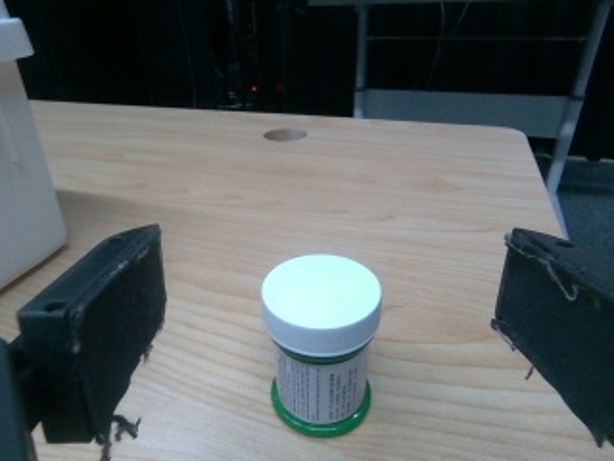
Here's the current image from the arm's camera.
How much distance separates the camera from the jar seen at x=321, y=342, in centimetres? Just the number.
12.7
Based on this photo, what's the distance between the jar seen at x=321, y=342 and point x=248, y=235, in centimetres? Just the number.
16.0
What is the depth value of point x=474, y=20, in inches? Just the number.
72.2
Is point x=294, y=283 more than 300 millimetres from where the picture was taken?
No.
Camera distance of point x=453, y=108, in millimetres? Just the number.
1451
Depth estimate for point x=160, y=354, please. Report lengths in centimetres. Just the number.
18.6
